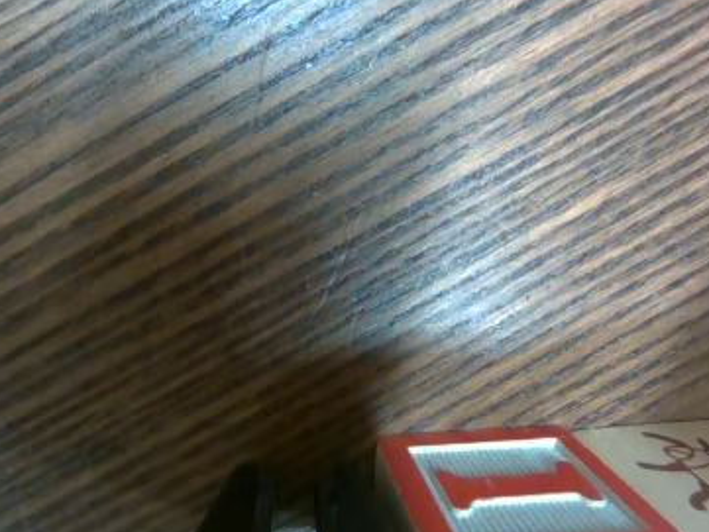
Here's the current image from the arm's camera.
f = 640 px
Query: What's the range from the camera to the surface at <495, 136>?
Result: Approximately 90mm.
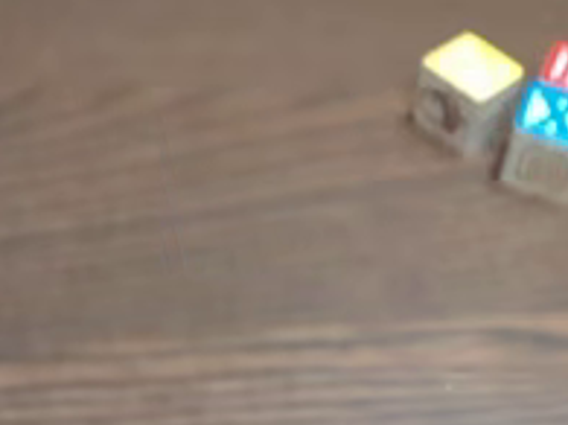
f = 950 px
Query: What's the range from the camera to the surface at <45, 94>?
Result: Approximately 378mm.
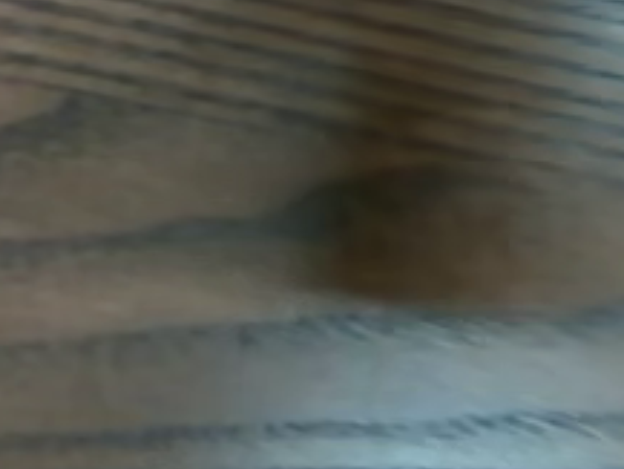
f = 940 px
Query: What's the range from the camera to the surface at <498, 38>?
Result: Approximately 120mm.
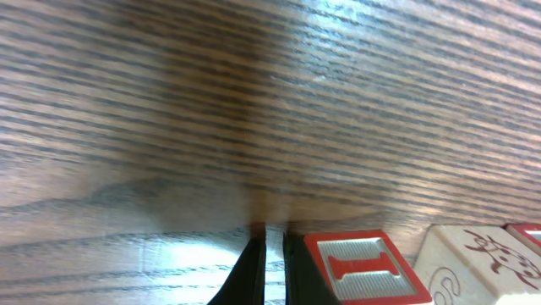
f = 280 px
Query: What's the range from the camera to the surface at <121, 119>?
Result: Approximately 75mm.
